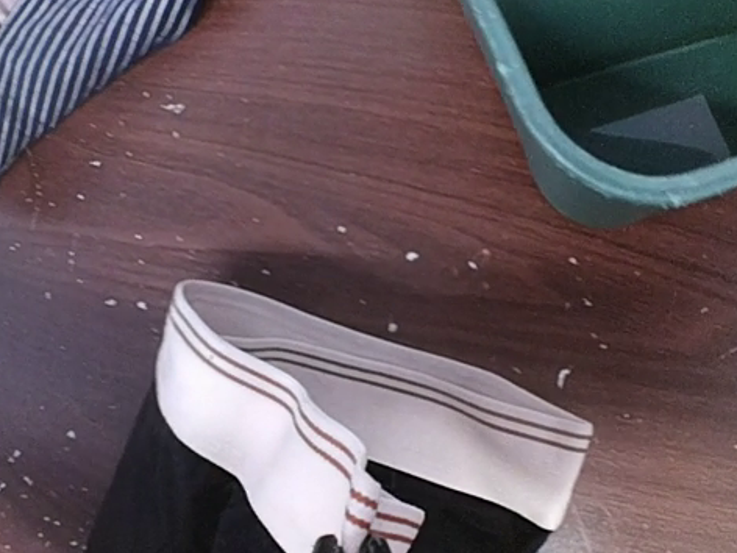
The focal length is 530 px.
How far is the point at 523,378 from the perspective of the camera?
0.17 metres

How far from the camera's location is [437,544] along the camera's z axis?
6.28 inches

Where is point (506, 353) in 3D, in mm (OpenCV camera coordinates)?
(47, 26, 174)

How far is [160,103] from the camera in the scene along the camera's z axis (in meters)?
0.22

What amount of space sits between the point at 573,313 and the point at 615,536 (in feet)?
0.27

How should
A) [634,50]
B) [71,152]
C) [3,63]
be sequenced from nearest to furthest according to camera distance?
[634,50], [3,63], [71,152]

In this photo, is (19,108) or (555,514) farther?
(19,108)

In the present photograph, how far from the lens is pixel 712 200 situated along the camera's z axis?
0.521 feet

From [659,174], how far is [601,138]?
0.02 metres

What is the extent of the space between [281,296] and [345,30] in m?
0.11

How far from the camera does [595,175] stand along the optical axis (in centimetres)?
9.2

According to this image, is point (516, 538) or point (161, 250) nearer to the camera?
point (516, 538)

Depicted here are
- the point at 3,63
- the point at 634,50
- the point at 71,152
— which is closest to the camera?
the point at 634,50

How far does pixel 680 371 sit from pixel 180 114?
0.22m

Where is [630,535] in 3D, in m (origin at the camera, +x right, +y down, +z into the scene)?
(0.092, 0.090, 0.156)

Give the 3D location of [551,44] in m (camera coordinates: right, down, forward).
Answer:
(0.056, -0.070, 0.144)

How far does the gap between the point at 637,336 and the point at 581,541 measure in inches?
2.91

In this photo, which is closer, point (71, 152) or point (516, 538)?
point (516, 538)

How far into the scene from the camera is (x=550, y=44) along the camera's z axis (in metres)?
0.14

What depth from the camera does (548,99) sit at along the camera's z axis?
0.572 feet

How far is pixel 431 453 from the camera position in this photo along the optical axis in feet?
0.51

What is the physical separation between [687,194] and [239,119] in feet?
0.57

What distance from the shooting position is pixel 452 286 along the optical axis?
0.594ft
